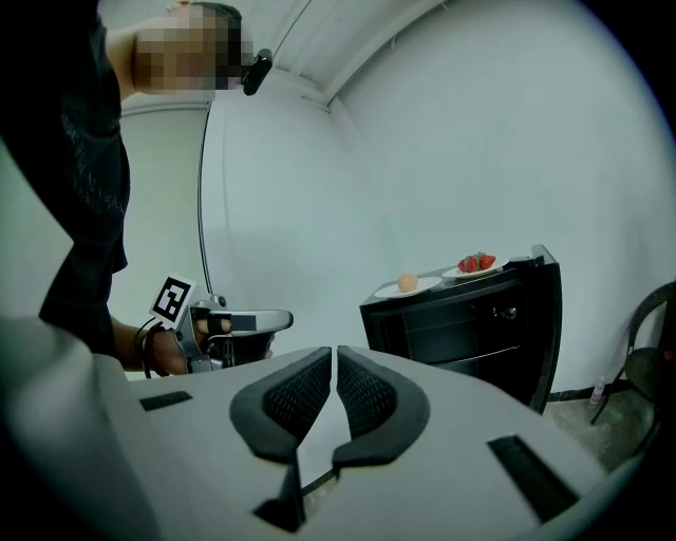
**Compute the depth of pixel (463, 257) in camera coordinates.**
754 mm

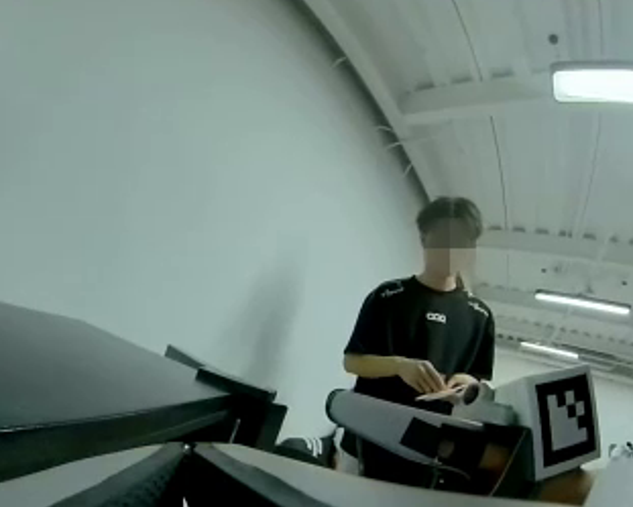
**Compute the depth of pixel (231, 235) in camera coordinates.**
1142 mm

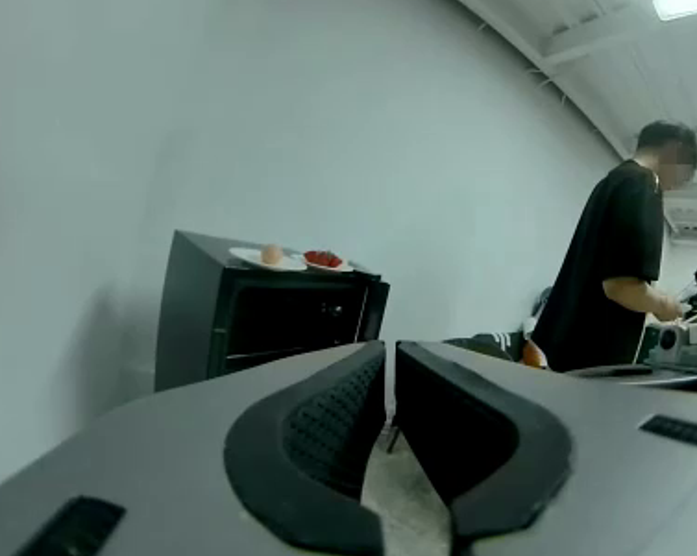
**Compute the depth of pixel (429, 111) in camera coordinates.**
1343 mm

